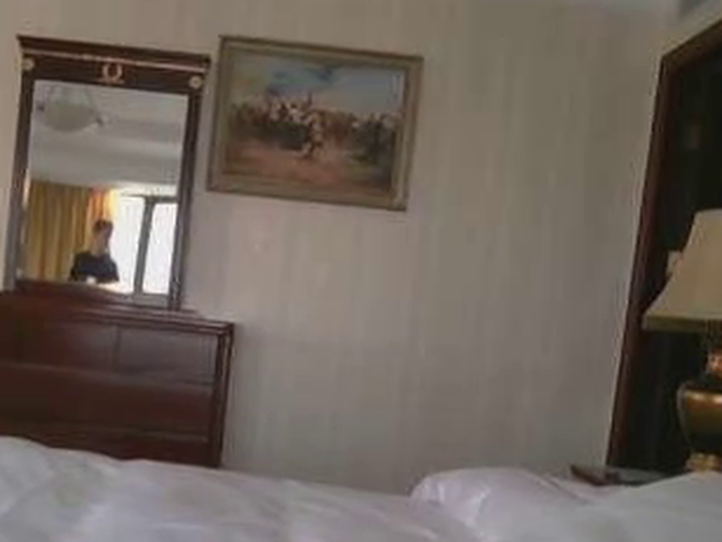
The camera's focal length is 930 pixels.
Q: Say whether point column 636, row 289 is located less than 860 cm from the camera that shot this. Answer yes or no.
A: yes
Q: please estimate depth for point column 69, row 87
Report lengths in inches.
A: approx. 143.3 in
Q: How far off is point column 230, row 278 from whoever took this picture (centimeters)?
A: approx. 373.0 cm
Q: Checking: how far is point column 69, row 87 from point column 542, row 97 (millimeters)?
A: approx. 1886 mm
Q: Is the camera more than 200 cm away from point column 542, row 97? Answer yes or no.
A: yes
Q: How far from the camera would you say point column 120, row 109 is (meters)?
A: approx. 3.662 m
